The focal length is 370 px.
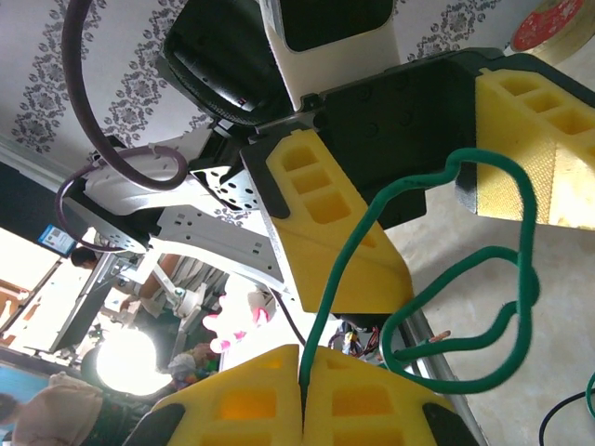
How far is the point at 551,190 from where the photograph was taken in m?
0.113

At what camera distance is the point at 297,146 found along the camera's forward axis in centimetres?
12.1

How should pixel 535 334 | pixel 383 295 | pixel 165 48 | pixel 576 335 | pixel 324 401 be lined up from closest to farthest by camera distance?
pixel 324 401
pixel 383 295
pixel 165 48
pixel 576 335
pixel 535 334

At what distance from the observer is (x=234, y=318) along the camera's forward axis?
2.887 feet

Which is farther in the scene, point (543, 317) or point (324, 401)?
point (543, 317)

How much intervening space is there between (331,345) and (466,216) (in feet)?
0.950

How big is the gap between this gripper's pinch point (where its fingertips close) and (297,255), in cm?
2.8

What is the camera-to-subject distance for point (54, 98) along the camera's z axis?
2.166 ft

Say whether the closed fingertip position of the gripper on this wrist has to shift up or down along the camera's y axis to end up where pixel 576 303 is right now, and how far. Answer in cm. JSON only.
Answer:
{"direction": "down", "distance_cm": 3.3}

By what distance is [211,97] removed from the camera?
0.700 feet

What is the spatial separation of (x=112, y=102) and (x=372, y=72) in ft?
2.166

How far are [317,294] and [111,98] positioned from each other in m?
0.710

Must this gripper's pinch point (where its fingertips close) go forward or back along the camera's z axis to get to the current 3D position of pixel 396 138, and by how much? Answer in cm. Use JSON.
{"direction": "forward", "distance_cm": 6.2}

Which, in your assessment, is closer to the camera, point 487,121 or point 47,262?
point 487,121

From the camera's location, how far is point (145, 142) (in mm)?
710

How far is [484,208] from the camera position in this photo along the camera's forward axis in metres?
0.153

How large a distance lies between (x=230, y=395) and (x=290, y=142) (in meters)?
0.081

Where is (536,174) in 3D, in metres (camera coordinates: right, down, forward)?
(0.077, -0.017, 0.117)

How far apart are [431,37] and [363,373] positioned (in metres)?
0.715

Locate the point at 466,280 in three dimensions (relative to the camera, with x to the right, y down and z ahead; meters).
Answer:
(0.204, 0.064, 0.440)

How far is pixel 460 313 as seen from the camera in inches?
16.66

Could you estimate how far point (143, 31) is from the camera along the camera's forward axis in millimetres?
611

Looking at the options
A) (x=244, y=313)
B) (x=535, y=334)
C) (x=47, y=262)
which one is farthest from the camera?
(x=47, y=262)

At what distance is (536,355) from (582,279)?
0.081 metres

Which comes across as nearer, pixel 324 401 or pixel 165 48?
pixel 324 401

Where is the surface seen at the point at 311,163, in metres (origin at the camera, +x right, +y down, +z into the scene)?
(0.004, -0.020, 0.115)

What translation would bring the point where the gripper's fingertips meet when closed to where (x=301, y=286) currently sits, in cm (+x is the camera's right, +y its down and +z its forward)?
(0.0, -1.9, 0.8)
